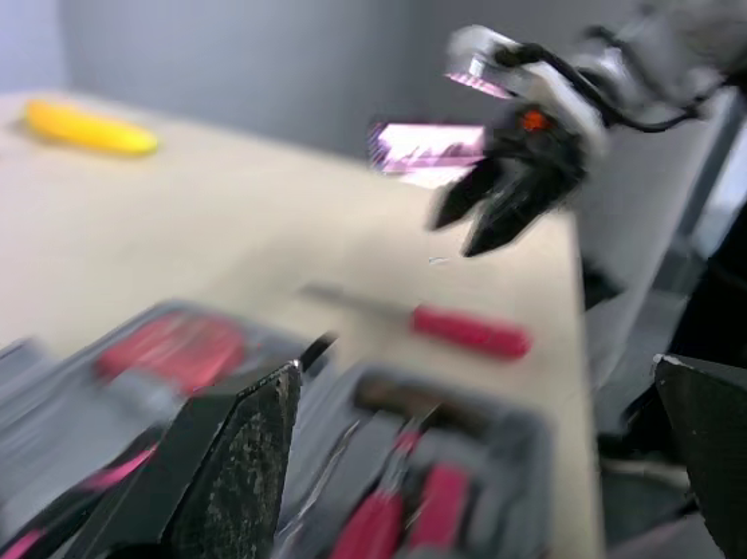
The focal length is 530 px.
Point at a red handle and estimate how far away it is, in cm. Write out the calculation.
Position in the image: (496, 338)
Endpoints: (412, 318), (530, 346)
Size in pixels = sqrt((530 - 412)^2 + (346 - 318)^2) = 121 px
Actual size ≈ 8.4 cm
Distance from the camera = focal length * actual size / size in pixels = 530 * 8.4 / 121 = 36.8 cm
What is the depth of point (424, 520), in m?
0.208
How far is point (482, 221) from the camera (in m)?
0.316
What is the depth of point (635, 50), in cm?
32.0
